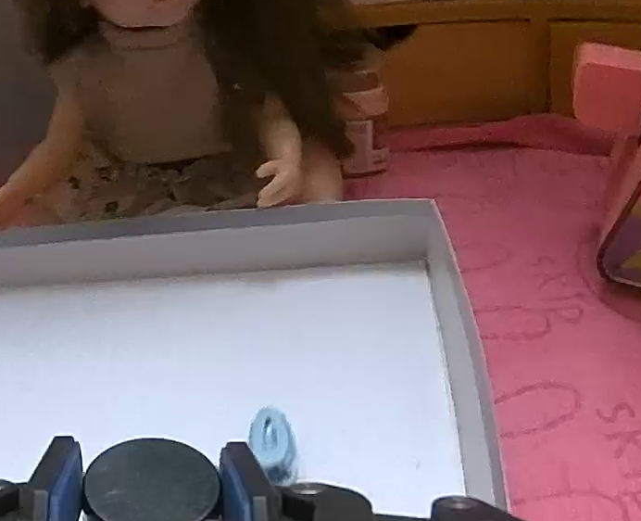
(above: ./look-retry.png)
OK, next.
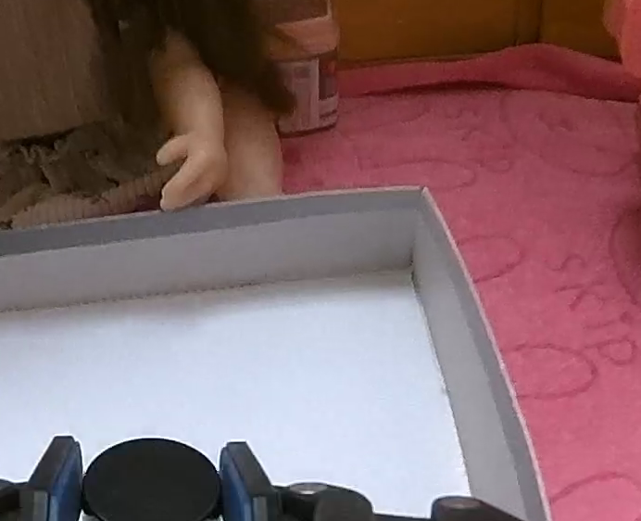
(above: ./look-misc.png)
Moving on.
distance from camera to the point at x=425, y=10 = 327 millimetres
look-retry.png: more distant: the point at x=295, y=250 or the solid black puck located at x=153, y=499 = the point at x=295, y=250
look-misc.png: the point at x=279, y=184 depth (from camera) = 258 millimetres
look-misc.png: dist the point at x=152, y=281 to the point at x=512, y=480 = 133 millimetres
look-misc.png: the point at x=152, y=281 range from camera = 226 millimetres
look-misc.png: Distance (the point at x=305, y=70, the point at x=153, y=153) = 78 millimetres
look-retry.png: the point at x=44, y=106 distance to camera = 435 millimetres
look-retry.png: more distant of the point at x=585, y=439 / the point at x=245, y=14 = the point at x=245, y=14
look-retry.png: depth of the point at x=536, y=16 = 421 millimetres
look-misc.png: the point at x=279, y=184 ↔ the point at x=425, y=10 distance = 137 millimetres
